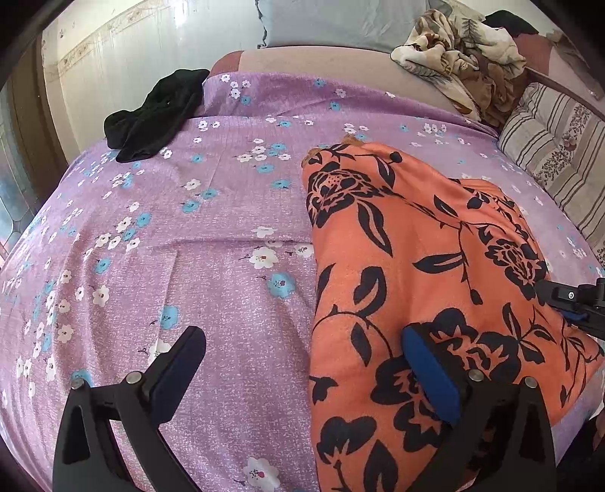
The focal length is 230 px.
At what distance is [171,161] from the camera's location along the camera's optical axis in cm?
33.1

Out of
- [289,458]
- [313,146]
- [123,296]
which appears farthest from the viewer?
[313,146]

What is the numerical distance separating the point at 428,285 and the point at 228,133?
42.5cm

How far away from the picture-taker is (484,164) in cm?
33.6

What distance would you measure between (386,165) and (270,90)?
0.415 meters

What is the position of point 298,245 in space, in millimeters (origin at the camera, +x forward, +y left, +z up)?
(195, 3, 13)

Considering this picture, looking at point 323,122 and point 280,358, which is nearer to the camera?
point 280,358

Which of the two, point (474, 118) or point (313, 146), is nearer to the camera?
point (313, 146)

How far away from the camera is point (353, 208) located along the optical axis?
134 millimetres

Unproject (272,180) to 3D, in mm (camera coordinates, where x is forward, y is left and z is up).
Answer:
(266, 35, 96)

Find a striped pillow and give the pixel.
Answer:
[556, 151]

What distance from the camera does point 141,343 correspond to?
130 mm

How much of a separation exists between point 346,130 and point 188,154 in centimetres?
29.0

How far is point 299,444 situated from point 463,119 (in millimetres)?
724

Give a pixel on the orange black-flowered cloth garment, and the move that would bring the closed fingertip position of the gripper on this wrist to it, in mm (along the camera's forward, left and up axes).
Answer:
(416,265), offset (-17, -61, 32)

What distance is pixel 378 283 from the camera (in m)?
0.106

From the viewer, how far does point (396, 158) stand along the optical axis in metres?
0.182

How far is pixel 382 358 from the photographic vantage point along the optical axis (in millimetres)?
89

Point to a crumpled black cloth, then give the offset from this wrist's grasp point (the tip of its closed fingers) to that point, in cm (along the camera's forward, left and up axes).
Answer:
[151, 117], offset (23.4, 33.4, 35.2)

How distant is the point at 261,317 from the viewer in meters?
0.147

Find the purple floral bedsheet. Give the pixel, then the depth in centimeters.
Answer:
(189, 265), 17.9 centimeters
